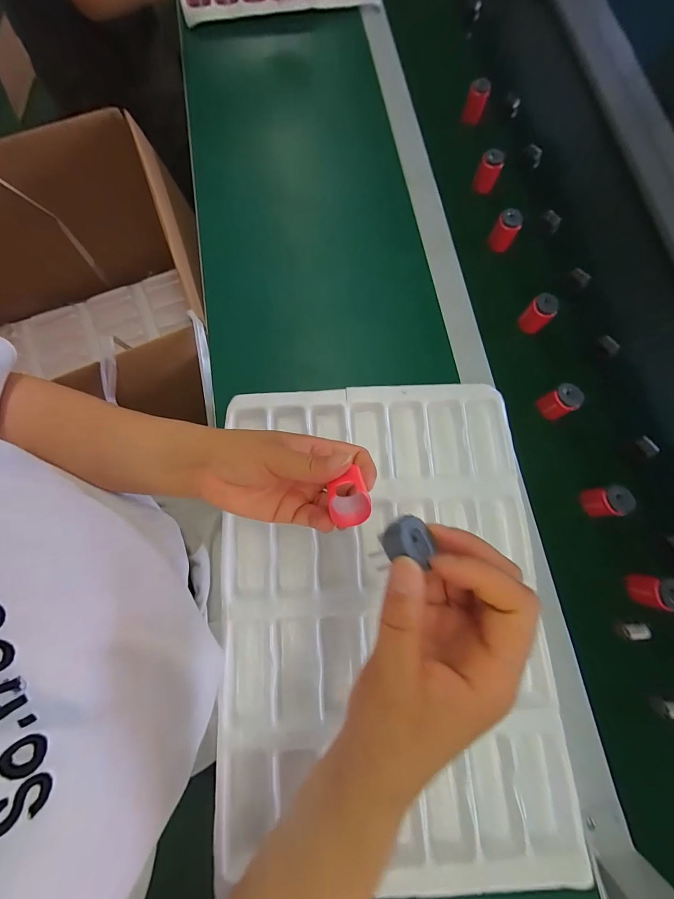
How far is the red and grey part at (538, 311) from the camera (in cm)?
42.4
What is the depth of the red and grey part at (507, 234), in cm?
44.0
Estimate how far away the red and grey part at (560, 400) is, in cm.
39.2
